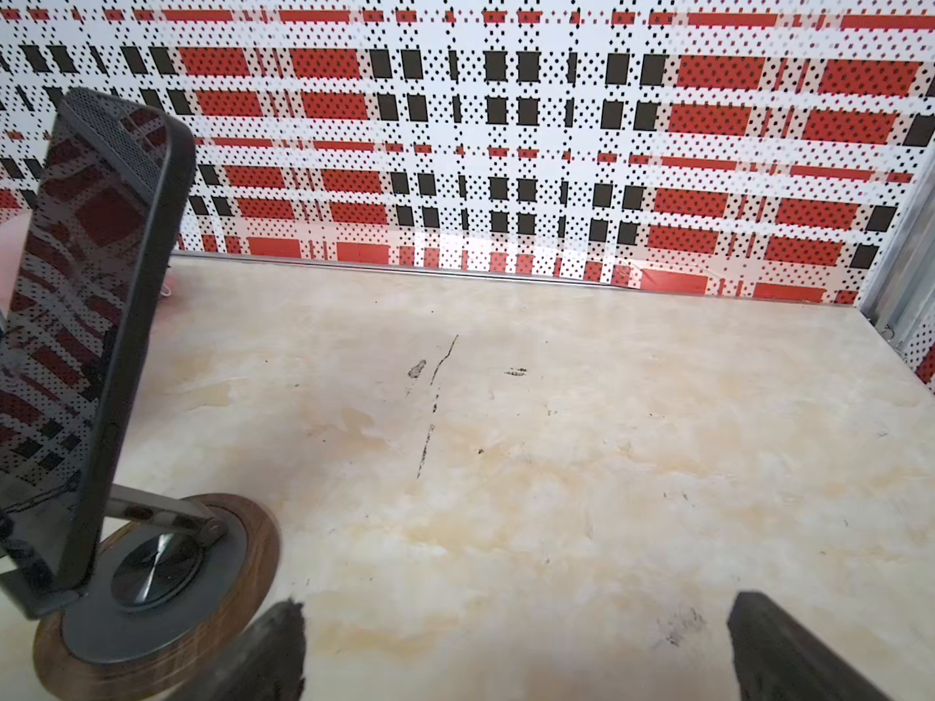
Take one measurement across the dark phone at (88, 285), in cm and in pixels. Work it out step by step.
Actual size ~ 14.7 cm
Edge pixels: (16, 563), (135, 104)
Apparent size = sqrt((135 - 16)**2 + (563 - 104)**2) = 474 px
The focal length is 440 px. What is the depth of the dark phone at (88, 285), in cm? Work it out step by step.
Distance from the camera = focal length * actual size / apparent size = 440 * 14.7 / 474 = 13.6 cm
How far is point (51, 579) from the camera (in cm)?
14.1
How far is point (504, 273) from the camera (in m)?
0.51
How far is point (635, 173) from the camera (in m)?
0.43
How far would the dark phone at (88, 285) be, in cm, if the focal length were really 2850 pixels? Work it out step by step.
Distance from the camera = focal length * actual size / apparent size = 2850 * 14.7 / 474 = 88.4 cm
